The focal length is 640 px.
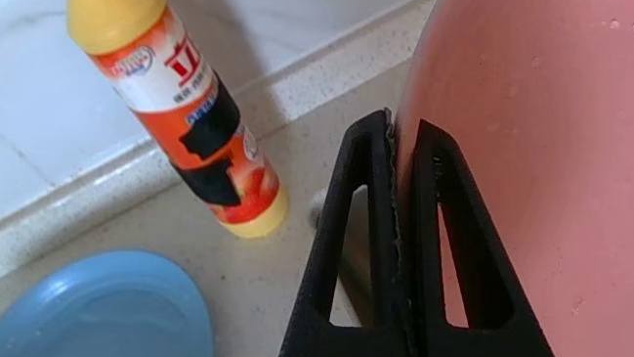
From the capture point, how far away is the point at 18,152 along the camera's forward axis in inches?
20.00

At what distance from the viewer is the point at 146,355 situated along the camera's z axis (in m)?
0.45

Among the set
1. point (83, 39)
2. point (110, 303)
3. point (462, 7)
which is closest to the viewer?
point (462, 7)

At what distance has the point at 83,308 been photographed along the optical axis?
19.54 inches

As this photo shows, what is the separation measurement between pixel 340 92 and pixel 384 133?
442mm

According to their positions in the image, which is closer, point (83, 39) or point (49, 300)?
point (83, 39)

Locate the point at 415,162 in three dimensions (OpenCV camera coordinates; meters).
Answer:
(0.018, -0.003, 0.120)

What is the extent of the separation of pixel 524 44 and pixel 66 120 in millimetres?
419

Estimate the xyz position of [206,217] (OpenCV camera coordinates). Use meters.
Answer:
(-0.089, 0.031, 0.521)

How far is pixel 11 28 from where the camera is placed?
45.2 centimetres

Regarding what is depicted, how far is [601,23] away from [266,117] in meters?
0.39

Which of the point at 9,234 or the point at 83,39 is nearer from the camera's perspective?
the point at 83,39

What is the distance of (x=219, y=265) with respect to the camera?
482 mm

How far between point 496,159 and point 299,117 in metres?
0.40

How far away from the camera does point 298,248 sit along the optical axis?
1.532 feet

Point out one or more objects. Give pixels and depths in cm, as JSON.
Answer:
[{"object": "yellow-capped detergent bottle", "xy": [172, 92], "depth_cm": 40.2}]

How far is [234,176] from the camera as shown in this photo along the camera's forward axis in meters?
0.46

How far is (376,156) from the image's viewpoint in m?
0.12
